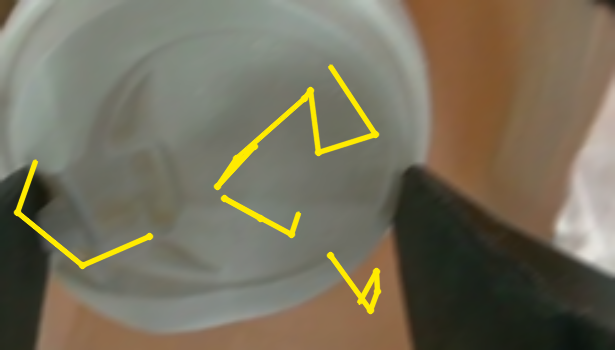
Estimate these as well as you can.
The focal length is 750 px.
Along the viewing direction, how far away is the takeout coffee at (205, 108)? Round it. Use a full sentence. The estimated depth of the takeout coffee at (205, 108) from the camera is 13 cm.
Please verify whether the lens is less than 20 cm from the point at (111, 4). Yes
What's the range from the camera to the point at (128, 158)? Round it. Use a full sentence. Relative to the camera, the point at (128, 158) sits at a depth of 14 cm.
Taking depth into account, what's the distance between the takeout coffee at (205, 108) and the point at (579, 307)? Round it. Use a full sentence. Between the takeout coffee at (205, 108) and the point at (579, 307), the distance is 7 cm.
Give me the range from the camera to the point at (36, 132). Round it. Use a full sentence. The z-distance from the camera to the point at (36, 132) is 13 cm.
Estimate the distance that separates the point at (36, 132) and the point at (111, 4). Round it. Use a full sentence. The straight-line distance between the point at (36, 132) and the point at (111, 4) is 3 cm.
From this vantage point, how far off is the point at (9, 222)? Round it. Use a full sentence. In camera coordinates, the point at (9, 222) has a depth of 12 cm.
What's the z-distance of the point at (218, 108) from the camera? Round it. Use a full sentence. From where the picture was taken, the point at (218, 108) is about 13 cm away.
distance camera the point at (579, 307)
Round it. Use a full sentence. The range from the camera to the point at (579, 307) is 8 cm.
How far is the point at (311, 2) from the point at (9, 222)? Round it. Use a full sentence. A straight line from the point at (311, 2) to the point at (9, 222) would be 6 cm long.
